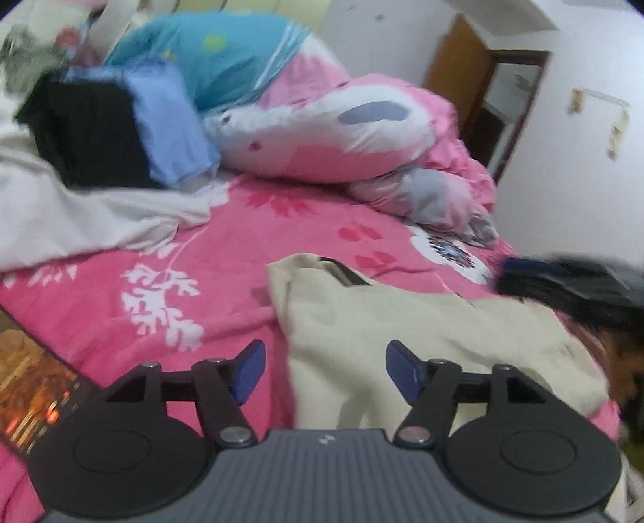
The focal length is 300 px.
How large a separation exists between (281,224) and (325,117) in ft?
0.694

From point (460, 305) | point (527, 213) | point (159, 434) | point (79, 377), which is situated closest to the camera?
point (159, 434)

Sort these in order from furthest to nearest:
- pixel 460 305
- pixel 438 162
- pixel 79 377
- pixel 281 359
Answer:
pixel 438 162, pixel 460 305, pixel 281 359, pixel 79 377

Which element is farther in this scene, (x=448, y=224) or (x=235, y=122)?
(x=448, y=224)

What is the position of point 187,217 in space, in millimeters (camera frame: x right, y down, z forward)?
(-161, -54, 336)

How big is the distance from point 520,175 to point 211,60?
2140 mm

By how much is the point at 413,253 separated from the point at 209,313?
41.3 centimetres

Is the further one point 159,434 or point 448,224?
point 448,224

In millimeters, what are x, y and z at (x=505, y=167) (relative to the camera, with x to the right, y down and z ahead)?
(1407, -747, 1956)

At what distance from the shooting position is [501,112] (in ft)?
8.011

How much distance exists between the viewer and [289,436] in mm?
58

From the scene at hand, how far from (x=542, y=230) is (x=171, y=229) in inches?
80.76

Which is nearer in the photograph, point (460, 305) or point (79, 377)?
point (79, 377)

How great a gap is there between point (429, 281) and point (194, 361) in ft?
1.265

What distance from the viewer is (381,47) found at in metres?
2.083

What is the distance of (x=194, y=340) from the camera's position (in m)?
0.200

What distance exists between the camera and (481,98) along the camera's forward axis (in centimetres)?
237.7

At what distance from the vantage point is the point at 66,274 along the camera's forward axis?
19.1 centimetres

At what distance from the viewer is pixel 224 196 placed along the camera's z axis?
46.6 centimetres

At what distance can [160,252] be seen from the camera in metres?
0.278

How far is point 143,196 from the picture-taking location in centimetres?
28.7

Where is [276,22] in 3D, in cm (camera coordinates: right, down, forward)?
(-12.1, -63.9, 61.6)

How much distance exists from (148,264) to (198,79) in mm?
423
